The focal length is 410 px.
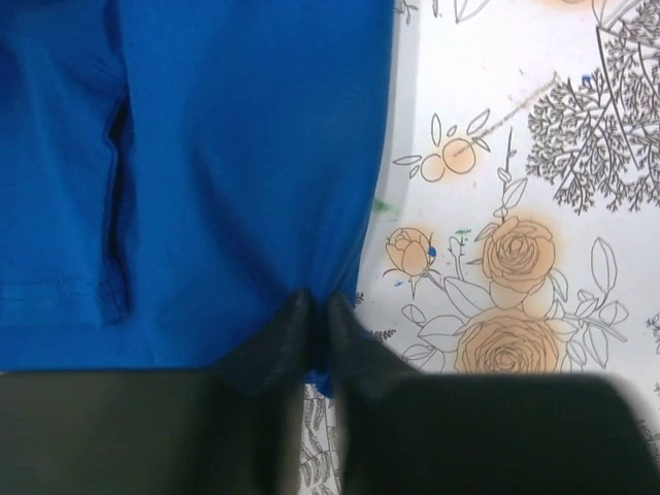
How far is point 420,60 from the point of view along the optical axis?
14.2 cm

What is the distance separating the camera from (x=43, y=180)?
15.3cm

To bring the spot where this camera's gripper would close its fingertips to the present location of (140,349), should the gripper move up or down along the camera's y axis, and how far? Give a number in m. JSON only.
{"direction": "down", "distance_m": 0.023}

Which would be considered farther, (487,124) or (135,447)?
(487,124)

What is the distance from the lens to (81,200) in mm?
147

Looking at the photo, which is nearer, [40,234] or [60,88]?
[60,88]

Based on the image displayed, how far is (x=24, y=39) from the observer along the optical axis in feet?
0.432

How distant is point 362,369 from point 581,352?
0.119 meters

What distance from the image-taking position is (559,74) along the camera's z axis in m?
0.137

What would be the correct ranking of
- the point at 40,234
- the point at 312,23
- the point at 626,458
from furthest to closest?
the point at 40,234 > the point at 312,23 > the point at 626,458

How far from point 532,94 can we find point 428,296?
81 millimetres

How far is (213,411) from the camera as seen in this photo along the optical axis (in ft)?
0.103

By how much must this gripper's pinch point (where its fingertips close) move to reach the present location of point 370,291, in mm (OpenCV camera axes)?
(21, -2, 10)

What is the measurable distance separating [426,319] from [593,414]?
0.426ft

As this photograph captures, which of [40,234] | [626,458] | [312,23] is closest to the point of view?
[626,458]

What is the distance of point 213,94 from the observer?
136mm

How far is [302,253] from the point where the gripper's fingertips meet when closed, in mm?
19

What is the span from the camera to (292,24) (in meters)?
0.134

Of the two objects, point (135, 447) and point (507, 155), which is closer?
point (135, 447)

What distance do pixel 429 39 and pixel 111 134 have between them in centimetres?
11.6

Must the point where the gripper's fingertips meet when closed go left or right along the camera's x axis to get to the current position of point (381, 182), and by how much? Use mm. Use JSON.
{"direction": "right", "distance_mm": 23}

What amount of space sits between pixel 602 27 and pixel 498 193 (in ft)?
0.204

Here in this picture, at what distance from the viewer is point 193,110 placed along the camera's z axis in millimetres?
135

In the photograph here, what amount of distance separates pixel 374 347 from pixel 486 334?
8.4 cm

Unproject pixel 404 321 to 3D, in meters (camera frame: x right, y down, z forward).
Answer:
(0.033, 0.028, 0.160)

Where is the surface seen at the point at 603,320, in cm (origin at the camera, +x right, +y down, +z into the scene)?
(10.6, 2.6, 15.0)

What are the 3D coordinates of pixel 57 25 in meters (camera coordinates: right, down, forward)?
(-0.086, -0.073, 0.130)
